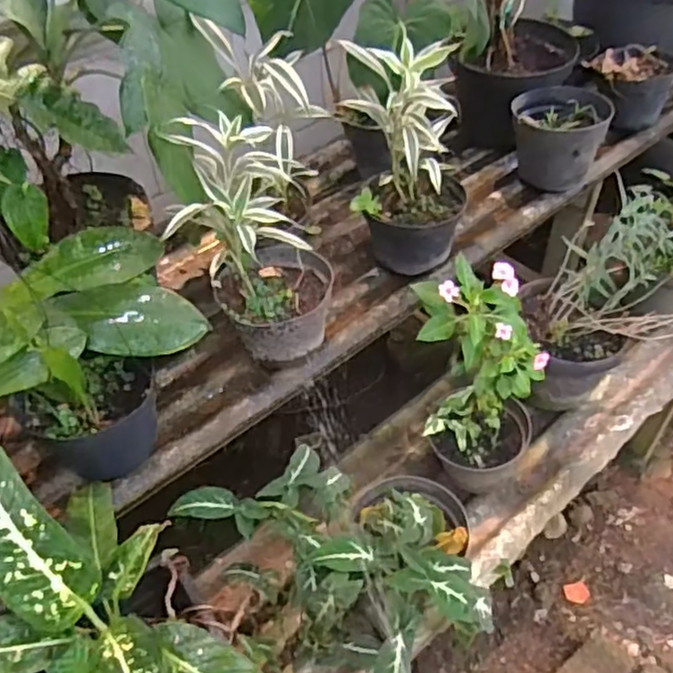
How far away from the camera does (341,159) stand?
148.3 centimetres

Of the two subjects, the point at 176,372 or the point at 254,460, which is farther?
the point at 254,460

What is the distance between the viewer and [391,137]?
1.053 m

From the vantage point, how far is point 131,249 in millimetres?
940

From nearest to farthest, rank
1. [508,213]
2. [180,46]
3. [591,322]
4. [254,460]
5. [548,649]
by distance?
[180,46] < [591,322] < [508,213] < [548,649] < [254,460]

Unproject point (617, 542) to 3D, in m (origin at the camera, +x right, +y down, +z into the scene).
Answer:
(0.710, 0.520, 1.599)

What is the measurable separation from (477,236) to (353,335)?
371 millimetres

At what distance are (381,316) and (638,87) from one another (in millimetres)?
852

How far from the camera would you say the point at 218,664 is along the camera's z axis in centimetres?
67.4

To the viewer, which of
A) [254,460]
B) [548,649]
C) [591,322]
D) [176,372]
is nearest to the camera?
[176,372]

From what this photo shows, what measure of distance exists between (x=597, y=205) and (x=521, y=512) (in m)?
0.729

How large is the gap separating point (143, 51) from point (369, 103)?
36.8 centimetres

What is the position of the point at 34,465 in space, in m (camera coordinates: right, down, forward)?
(-0.429, 0.184, 0.937)

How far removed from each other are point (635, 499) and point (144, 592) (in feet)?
4.325

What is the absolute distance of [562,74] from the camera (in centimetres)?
133.5

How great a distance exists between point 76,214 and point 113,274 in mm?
221

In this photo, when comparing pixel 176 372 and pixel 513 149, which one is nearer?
pixel 176 372

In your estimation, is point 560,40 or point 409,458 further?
point 560,40

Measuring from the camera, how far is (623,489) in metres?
1.708

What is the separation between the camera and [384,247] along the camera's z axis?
1132mm

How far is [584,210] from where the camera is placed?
4.650 feet

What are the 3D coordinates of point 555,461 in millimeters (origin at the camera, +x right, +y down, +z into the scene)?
(422, 241, 1226)

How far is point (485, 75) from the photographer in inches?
54.02
